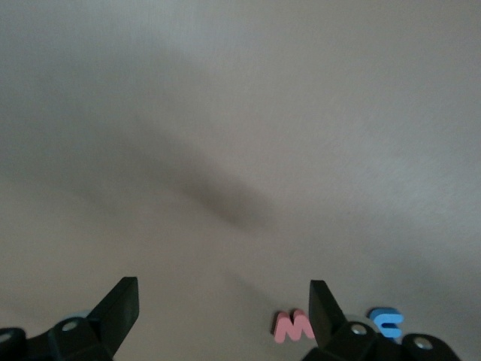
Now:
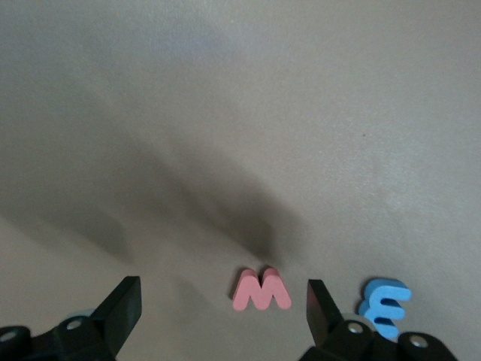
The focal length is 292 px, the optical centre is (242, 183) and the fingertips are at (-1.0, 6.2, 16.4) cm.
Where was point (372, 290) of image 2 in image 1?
[374, 317]
